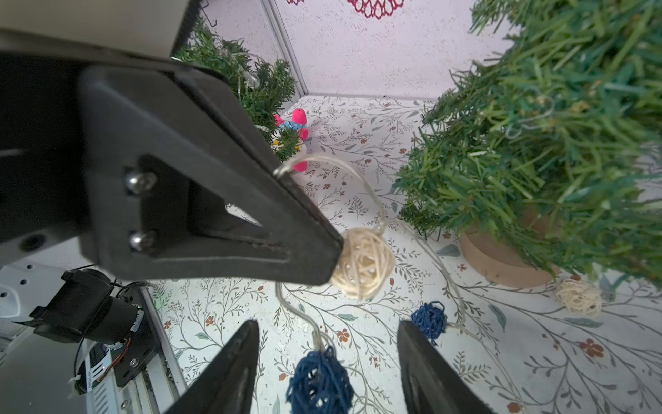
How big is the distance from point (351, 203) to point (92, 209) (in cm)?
39.7

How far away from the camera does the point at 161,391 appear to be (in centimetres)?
34.1

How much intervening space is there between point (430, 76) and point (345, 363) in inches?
24.34

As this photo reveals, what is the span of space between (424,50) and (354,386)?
2.111ft

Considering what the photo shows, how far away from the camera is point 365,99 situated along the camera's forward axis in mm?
687

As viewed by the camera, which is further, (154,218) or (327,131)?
(327,131)

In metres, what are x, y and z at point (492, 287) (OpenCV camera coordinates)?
(0.202, 0.097, 0.283)

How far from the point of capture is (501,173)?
15.2cm

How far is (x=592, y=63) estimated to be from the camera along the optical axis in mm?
99

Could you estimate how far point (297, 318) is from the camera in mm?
342

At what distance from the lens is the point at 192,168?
0.200 feet

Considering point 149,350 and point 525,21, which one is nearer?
point 525,21

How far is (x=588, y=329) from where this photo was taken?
0.233 metres

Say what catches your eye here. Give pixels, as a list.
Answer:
- string light (324, 157)
- cream ball (361, 263)

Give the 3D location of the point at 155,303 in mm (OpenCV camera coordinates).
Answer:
(-344, 187, 459)

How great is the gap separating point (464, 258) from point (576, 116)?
25.1 centimetres

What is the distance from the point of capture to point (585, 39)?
10.1 centimetres
